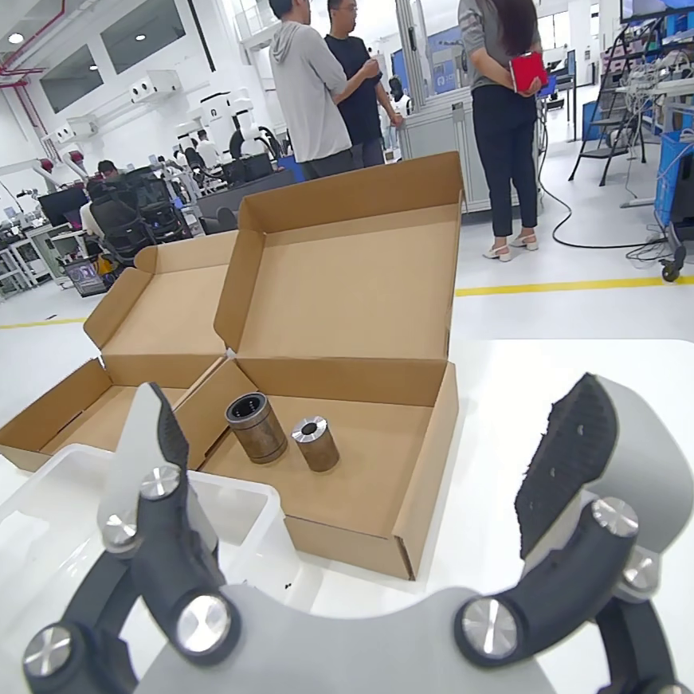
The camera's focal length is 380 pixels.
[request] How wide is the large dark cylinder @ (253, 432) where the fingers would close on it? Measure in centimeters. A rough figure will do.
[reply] Somewhere near 5 cm.
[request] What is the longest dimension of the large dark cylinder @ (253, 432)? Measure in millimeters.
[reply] Probably 84 mm.
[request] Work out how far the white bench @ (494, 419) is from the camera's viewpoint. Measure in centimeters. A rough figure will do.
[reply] Looks like 42 cm.
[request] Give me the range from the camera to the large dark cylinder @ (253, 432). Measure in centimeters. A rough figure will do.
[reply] Around 42 cm.
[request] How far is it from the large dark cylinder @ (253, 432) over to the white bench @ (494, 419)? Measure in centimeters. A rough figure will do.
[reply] roughly 27 cm
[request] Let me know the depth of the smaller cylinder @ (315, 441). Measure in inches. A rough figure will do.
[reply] That's 15 in.
